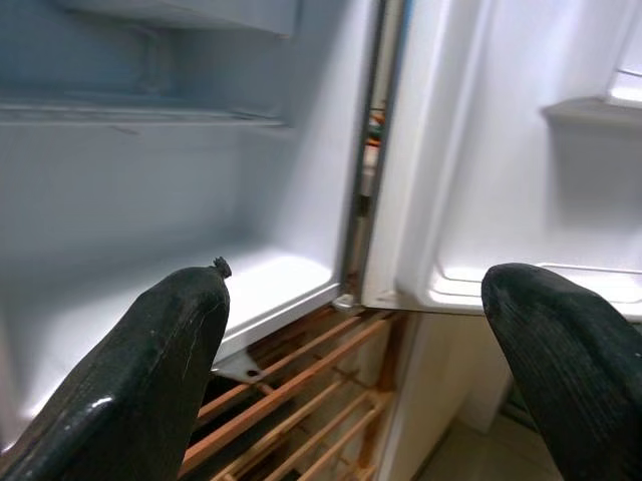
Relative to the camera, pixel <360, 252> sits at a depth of 20.3in.
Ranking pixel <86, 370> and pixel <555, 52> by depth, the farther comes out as pixel <555, 52>.
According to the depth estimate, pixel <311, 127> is 19.9in from the camera.
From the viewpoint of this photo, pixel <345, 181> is 19.6in away.
